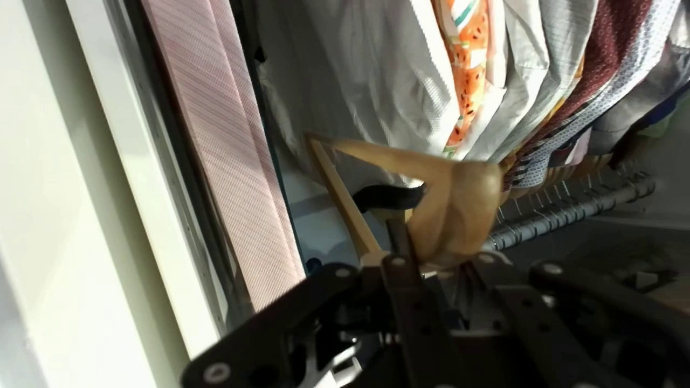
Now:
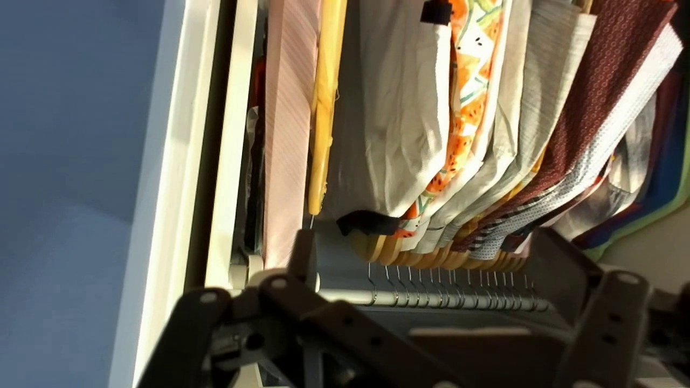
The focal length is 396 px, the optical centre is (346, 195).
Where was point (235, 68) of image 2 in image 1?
[122, 143]
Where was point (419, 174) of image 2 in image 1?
[430, 137]
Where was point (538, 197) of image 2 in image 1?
[587, 102]
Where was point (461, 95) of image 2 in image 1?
[454, 13]
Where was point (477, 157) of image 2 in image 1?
[496, 85]
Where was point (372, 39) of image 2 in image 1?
out of view
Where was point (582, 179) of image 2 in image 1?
[644, 60]
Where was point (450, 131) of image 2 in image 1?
[452, 63]
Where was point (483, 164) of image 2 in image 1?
[506, 90]
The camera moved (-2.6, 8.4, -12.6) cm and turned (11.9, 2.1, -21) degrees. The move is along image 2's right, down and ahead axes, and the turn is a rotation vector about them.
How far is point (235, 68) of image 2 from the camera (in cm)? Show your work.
Match in image 1: (122, 143)
Lens distortion: small
Corrected for the turn = (122, 143) rotated by (-11.9, -2.1, 21) degrees = (128, 145)
Parallax in x = 128 - 235 = -107 px
Pixels from centre = 128 - 346 = -218 px
Depth = (focal length * move right - pixels from centre * move ahead) / parallax = (396 * (-2.6) - (-218) * (-12.6)) / (-107) = (-1029.6 - 2746.8) / (-107) = -3776.4 / (-107) = 35.3 cm
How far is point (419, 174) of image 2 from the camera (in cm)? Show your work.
Match in image 1: (430, 137)
Lens distortion: small
Corrected for the turn = (430, 137) rotated by (-11.9, -2.1, 21) degrees = (415, 249)
Parallax in y = 249 - 174 = 75 px
Pixels from centre = 249 - 195 = 54 px
Depth = (focal length * move down - pixels from centre * move ahead) / parallax = (396 * 8.4 - 54 * (-12.6)) / 75 = (3326.4 - (-680.4)) / 75 = 4006.8 / 75 = 53.4 cm
